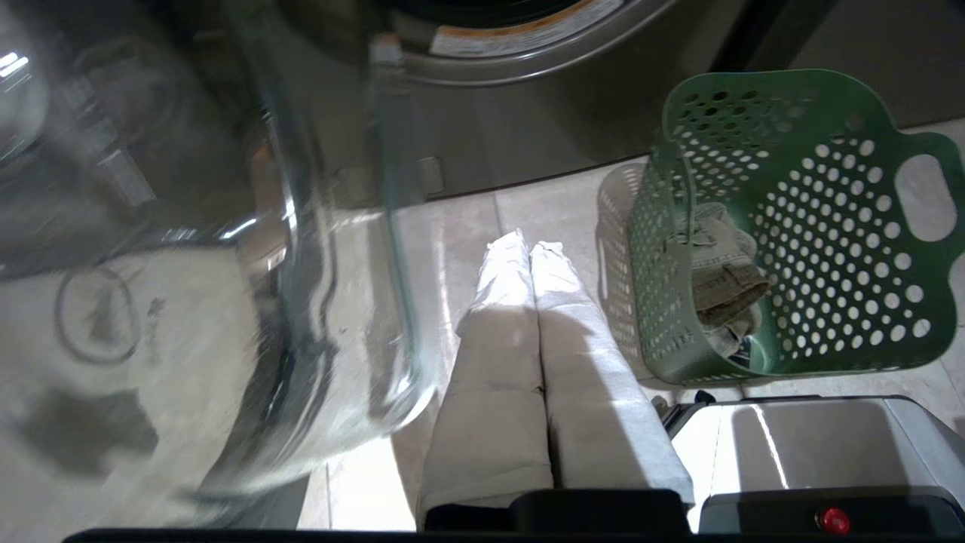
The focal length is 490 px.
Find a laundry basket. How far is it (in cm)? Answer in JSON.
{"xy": [782, 145], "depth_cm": 70.7}
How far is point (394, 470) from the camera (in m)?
0.74
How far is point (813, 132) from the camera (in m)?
0.66
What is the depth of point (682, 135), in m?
0.69
